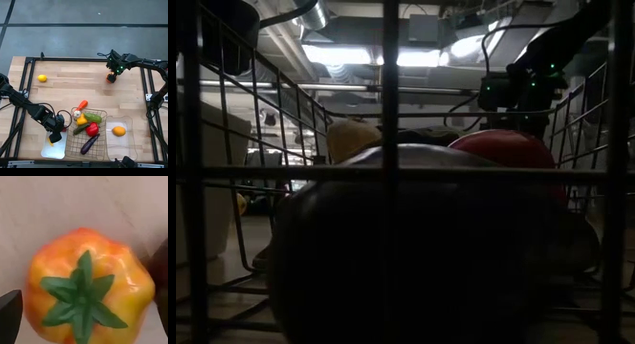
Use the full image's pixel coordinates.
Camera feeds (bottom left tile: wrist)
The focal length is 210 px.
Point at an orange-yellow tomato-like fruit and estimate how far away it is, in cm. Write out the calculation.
Position in the image: (84, 299)
Opposite edges: (30, 266), (142, 320)
Apparent size = √((142 − 30)² + (320 − 266)²) = 124 px
Real size ≈ 6.9 cm
Distance = focal length × real size ÷ apparent size = 210 × 6.9 ÷ 124 = 11.7 cm
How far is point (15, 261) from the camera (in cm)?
17.1
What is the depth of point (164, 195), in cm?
16.1
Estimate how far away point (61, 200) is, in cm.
16.5
